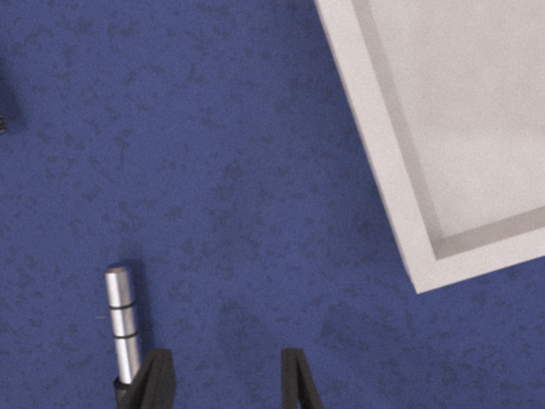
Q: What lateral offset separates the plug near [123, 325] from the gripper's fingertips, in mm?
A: left by 26 millimeters
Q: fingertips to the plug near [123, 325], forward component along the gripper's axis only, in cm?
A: 1.6 centimeters
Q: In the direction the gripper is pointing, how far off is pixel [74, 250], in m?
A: 0.030 meters
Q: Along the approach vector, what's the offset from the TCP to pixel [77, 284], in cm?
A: 2.7 centimeters
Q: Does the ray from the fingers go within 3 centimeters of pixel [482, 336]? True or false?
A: false
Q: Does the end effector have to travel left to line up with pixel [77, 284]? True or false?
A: true
